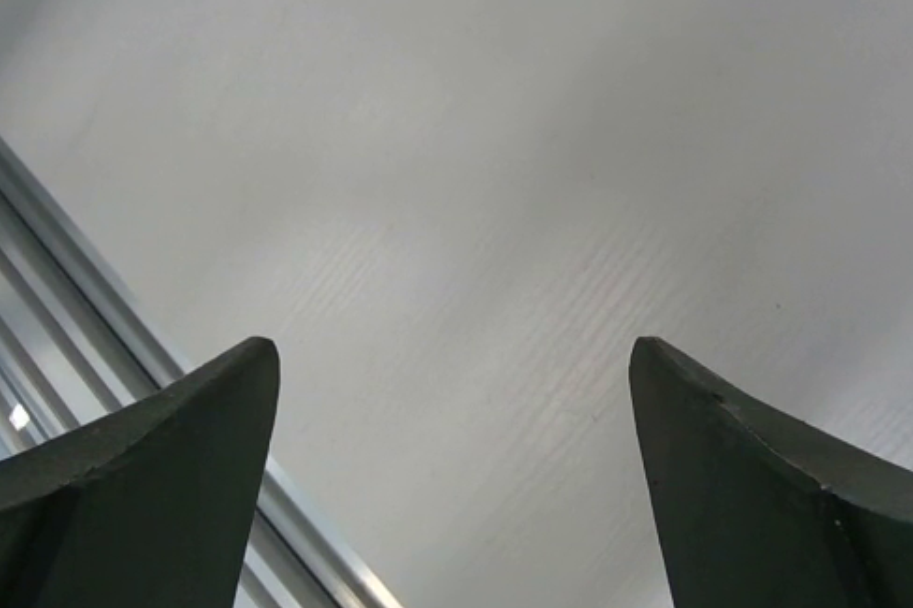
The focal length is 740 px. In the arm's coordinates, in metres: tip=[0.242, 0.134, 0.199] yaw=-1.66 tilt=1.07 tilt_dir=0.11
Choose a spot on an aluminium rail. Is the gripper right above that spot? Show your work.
Aluminium rail: at (118, 343)
Going straight down, the gripper lands at: (602, 362)
Gap right in the image ~ -0.282 m
Gap up in the image ~ 0.010 m
Image right, in the arm's axes = (cos(yaw), sin(yaw)) = (cos(-1.66), sin(-1.66)) = (-0.089, -0.996)
Image up, in the arm's axes = (-sin(yaw), cos(yaw)) = (0.996, -0.089)
Move = gap right * image right + gap up * image up = -0.282 * (-0.089, -0.996) + 0.010 * (0.996, -0.089) = (0.035, 0.280) m
New position = tip + move = (0.242, 0.134) + (0.035, 0.280) = (0.277, 0.414) m
Distance to move = sqrt(0.035**2 + 0.280**2) = 0.282 m
Lined up (within 0.02 m)? 0.282 >= 0.02, so no
